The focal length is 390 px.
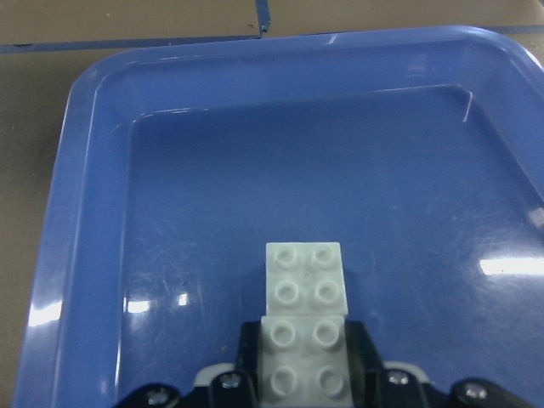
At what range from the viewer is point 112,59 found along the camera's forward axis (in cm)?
22.2

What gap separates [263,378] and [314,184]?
119mm

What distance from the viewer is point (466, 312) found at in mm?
174

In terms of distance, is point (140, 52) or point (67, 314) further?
point (140, 52)

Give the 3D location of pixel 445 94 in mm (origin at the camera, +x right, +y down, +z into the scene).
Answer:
(111, -70, 258)

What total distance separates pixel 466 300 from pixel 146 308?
0.468 feet

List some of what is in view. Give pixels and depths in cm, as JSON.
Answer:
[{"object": "free block", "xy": [304, 279], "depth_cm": 16.0}]

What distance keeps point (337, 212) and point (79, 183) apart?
0.406ft

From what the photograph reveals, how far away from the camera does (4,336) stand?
165 millimetres

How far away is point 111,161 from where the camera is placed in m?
0.208

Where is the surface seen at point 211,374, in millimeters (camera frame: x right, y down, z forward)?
(-26, 68, 155)

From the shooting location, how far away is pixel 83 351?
146 mm

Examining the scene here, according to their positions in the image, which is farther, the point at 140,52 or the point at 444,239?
the point at 140,52

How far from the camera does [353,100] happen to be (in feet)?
0.831

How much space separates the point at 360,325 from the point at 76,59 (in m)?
0.261

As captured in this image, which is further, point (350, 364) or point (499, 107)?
point (499, 107)

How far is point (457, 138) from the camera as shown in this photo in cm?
23.5

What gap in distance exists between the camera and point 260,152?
226 millimetres
